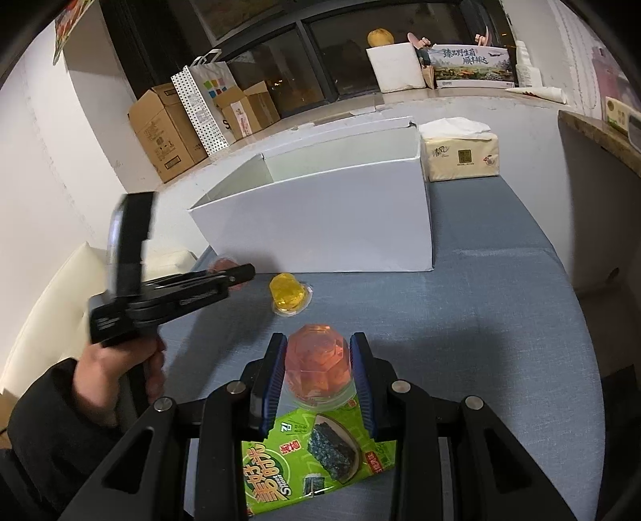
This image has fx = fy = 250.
What does the yellow jelly cup measure across?
(A) 7.3 cm
(B) 4.7 cm
B
Between the green seaweed snack pack near (317,449) and the yellow jelly cup near (289,299), how far is it?
(A) 11.1 cm
(B) 7.7 cm
(C) 5.4 cm
(D) 15.8 cm
D
depth of the green seaweed snack pack near (317,449)
(A) 6.6 cm
(B) 13.8 cm
B
Between the tissue pack near (461,154) and the yellow jelly cup, which is at greater depth?
(A) the tissue pack
(B) the yellow jelly cup
A
